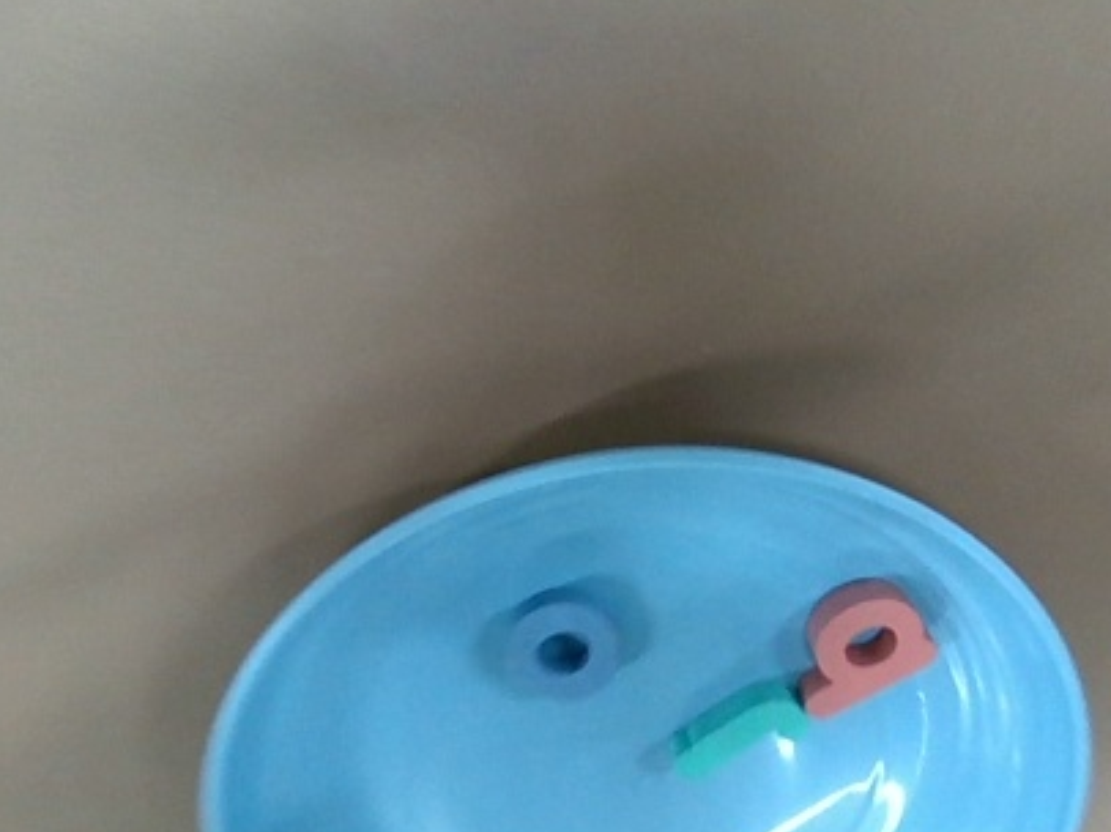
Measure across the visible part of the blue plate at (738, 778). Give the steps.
Physical size ≈ 19.1 cm
Edge pixels: (206, 778), (1087, 778)
Apparent size = 1087 − 206 = 881 px
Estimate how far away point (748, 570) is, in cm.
22.5
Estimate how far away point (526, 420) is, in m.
0.21
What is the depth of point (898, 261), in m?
0.20
